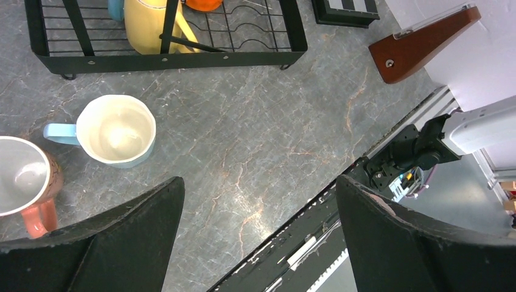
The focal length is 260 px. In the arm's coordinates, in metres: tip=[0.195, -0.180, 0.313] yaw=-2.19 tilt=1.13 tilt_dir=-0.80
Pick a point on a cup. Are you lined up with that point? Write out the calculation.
Cup: pixel (113, 130)
Where the gripper would land if lowered straight down: (193, 196)
Gap right in the image ≈ -0.123 m
Gap up in the image ≈ 0.095 m
Image right, in the arm's axes = (cos(yaw), sin(yaw)) = (cos(-2.19), sin(-2.19)) = (-0.580, -0.814)
Image up, in the arm's axes = (-sin(yaw), cos(yaw)) = (0.814, -0.580)
Move = gap right × image right + gap up × image up = -0.123 × (-0.580, -0.814) + 0.095 × (0.814, -0.580) = (0.149, 0.045) m
Goal = tip + move = (0.195, -0.180) + (0.149, 0.045) = (0.344, -0.135) m
Length of the move = √(0.149² + 0.045²) = 0.156 m
Lined up (within 0.02 m)? 0.156 ≥ 0.02, so no
